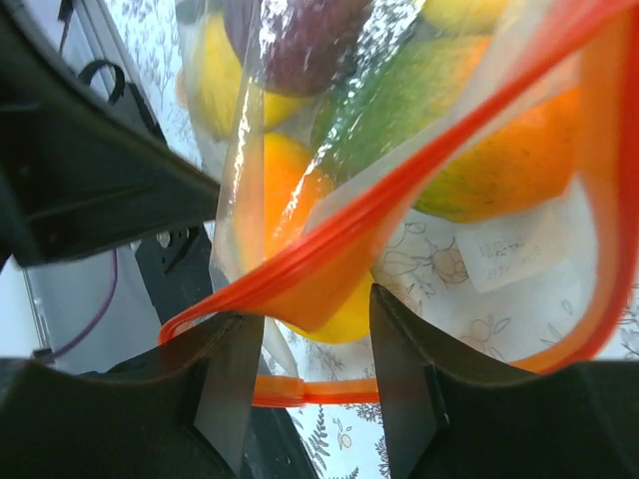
Which is nearer in depth, the point at <16, 74> or the point at <168, 150>? The point at <16, 74>
What depth does the camera see the point at <580, 71> at (centimetres)? 13.1 cm
I need to know which is nearer the camera, the point at <342, 350> or the point at <559, 135>. The point at <559, 135>
How far are the point at <184, 432> and the point at <580, 71> from each other (centimetres)? 15.8 cm
Check which of the point at <304, 362> and the point at <184, 432> is farther from the camera. The point at <304, 362>
